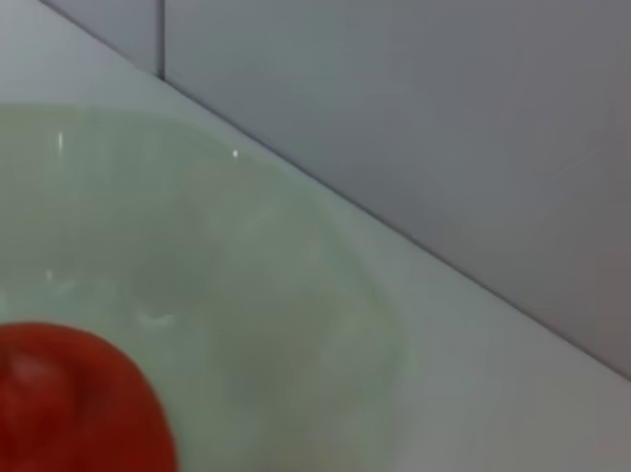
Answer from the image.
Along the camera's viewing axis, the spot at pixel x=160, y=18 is 48 cm out.
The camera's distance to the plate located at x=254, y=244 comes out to 38 cm.
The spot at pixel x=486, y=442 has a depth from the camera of 38 cm.
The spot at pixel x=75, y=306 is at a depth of 40 cm.
